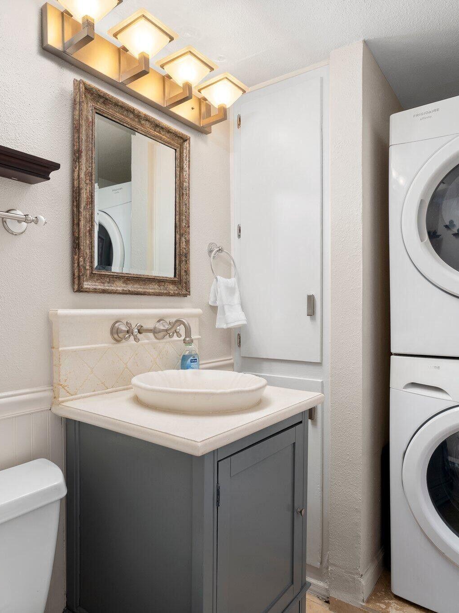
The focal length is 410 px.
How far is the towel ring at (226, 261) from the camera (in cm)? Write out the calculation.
Edge pixels: (217, 243), (223, 277)
True span ≈ 15.3 cm
Span in pixels = √((223 - 217)² + (277 - 243)²) = 35 px
Depth = focal length · true span / span in pixels = 410 · 15.3 / 35 = 179.2 cm
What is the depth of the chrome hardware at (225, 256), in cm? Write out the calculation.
Edge pixels: (217, 244), (224, 277)
True span ≈ 15.2 cm
Span in pixels = √((224 - 217)² + (277 - 244)²) = 34 px
Depth = focal length · true span / span in pixels = 410 · 15.2 / 34 = 183.3 cm
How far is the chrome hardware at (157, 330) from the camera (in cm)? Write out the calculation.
Edge pixels: (109, 328), (191, 331)
True span ≈ 27.3 cm
Span in pixels = √((191 - 109)² + (331 - 328)²) = 82 px
Depth = focal length · true span / span in pixels = 410 · 27.3 / 82 = 136.5 cm
